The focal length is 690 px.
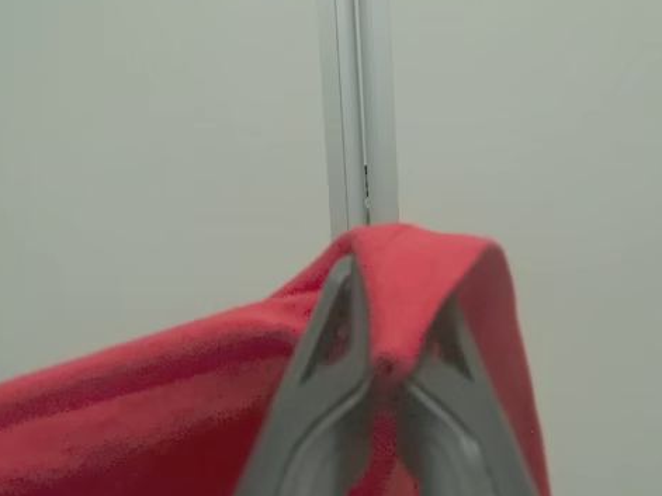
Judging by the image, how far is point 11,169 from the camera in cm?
78.4

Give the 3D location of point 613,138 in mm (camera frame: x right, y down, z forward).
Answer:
(258, -100, 612)

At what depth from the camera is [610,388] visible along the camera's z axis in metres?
0.635

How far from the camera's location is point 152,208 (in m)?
0.744

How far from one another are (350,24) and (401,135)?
0.119 m

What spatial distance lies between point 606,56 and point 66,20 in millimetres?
557

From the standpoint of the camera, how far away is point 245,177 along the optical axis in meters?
0.714

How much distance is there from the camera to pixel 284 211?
0.706 meters

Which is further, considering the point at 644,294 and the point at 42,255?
the point at 42,255

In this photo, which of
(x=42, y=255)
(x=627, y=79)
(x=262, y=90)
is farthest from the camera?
(x=42, y=255)

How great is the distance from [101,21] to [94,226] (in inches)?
8.63

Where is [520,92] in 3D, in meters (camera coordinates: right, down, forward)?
(0.177, -0.146, 0.629)

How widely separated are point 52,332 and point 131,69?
0.991 feet

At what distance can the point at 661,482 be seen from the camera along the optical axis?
629 millimetres

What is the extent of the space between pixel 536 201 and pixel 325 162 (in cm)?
20.9

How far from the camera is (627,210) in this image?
61.6 cm

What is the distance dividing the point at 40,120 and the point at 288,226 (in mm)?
305

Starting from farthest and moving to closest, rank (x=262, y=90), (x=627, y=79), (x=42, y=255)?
(x=42, y=255)
(x=262, y=90)
(x=627, y=79)

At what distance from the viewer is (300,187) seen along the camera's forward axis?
2.295 ft

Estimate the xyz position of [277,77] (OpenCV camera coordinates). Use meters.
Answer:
(-0.053, -0.172, 0.694)

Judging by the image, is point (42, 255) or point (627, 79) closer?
point (627, 79)

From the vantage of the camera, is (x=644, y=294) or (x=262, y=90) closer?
(x=644, y=294)

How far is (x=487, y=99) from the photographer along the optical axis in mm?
639
